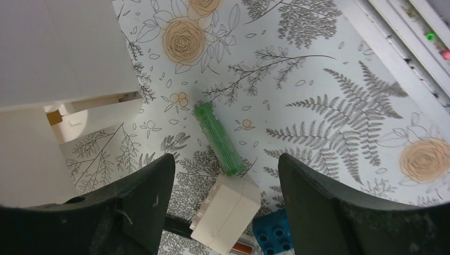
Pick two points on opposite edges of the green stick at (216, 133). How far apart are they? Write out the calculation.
Physical size: about 7.0 cm
Endpoints: (201, 103), (237, 173)
Size in pixels = sqrt((237 - 201)^2 + (173 - 103)^2) = 79 px
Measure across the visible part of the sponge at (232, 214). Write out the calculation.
Physical size: about 4.4 cm
Endpoints: (206, 198), (248, 224)
Size in pixels = sqrt((248 - 206)^2 + (224 - 198)^2) = 49 px
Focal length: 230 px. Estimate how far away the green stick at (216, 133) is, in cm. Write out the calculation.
Depth = focal length * physical size / size in pixels = 230 * 7.0 / 79 = 20.4 cm
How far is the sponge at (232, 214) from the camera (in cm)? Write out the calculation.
Depth = focal length * physical size / size in pixels = 230 * 4.4 / 49 = 20.7 cm
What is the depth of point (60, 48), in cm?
13.8
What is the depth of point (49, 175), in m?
0.139
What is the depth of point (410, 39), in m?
0.188
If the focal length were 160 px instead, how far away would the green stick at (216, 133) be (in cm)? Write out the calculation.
Depth = focal length * physical size / size in pixels = 160 * 7.0 / 79 = 14.2 cm
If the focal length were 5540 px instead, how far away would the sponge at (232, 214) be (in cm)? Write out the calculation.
Depth = focal length * physical size / size in pixels = 5540 * 4.4 / 49 = 497.5 cm
